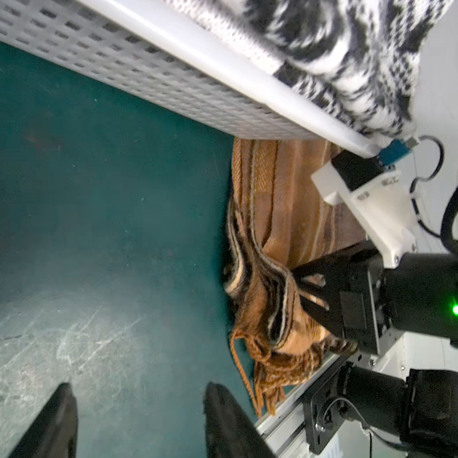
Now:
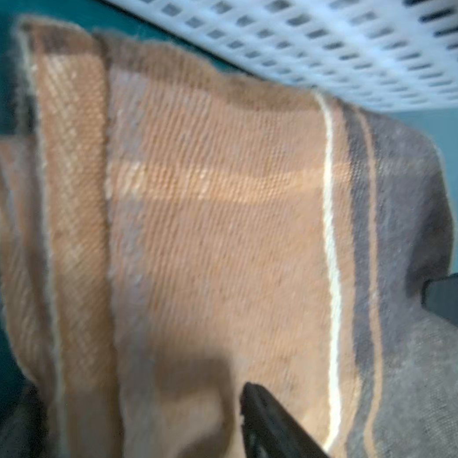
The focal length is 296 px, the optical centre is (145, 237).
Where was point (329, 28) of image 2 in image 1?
[216, 104]
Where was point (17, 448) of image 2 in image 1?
on the gripper
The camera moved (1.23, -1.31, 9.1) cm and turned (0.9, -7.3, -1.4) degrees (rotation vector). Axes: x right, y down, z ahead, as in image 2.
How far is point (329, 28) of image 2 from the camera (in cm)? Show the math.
In image 1: (216, 104)
Lens distortion: small, but non-square pixels can throw off triangulation
Estimated depth ≈ 9.8 cm
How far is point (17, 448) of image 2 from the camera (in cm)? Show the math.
In image 1: it moves with the camera, so can't triangulate
Estimated depth ≈ 6.9 cm
